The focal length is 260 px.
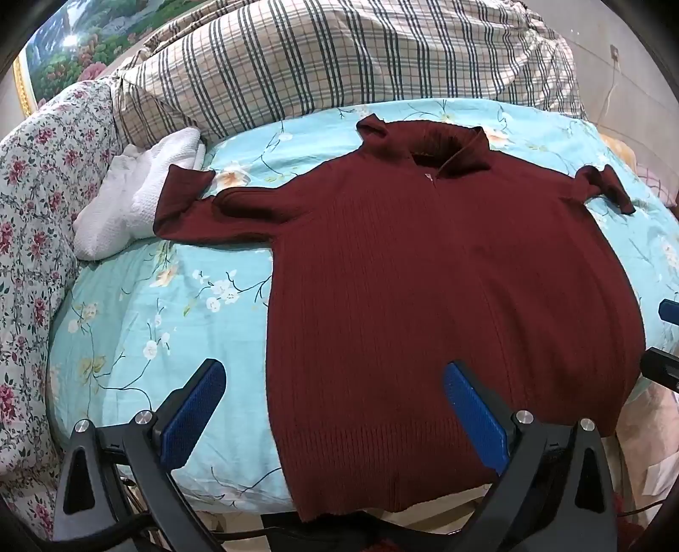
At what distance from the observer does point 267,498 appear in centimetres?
15.5

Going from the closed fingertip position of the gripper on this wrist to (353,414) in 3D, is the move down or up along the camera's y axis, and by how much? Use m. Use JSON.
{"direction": "down", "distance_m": 0.071}

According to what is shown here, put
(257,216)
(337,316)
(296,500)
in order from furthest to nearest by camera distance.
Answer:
(257,216)
(337,316)
(296,500)

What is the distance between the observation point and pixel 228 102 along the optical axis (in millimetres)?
501

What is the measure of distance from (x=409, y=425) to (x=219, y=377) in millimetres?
149

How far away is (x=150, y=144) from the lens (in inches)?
21.77

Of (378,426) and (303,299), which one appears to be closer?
(378,426)

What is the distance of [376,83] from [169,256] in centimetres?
61.6

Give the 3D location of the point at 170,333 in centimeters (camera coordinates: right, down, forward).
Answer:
(-20.5, 6.3, 27.7)

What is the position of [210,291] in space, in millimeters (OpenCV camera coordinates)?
(-160, 11, 311)

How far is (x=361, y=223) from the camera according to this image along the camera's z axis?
338 mm

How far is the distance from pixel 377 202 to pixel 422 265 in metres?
0.134

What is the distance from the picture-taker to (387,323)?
0.242 metres

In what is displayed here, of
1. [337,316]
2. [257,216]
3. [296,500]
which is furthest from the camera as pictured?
[257,216]

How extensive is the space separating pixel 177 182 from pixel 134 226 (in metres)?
0.126

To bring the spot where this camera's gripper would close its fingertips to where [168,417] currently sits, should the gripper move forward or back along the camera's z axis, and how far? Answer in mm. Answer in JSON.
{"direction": "back", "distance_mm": 66}

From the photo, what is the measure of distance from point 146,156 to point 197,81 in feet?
0.804

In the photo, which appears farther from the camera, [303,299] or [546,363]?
[303,299]

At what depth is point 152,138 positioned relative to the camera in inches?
21.23

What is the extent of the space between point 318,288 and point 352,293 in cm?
3.8

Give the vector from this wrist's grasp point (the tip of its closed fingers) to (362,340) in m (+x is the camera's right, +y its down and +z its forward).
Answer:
(0.026, 0.018, 0.105)

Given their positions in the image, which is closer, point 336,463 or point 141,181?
point 336,463

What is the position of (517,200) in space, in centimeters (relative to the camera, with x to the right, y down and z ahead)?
(29.0, -13.2, 32.2)

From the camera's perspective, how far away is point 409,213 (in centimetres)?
33.5

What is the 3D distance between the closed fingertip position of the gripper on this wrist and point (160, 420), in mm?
89

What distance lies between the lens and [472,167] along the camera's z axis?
0.397 metres

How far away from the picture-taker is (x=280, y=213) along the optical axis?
0.378 meters
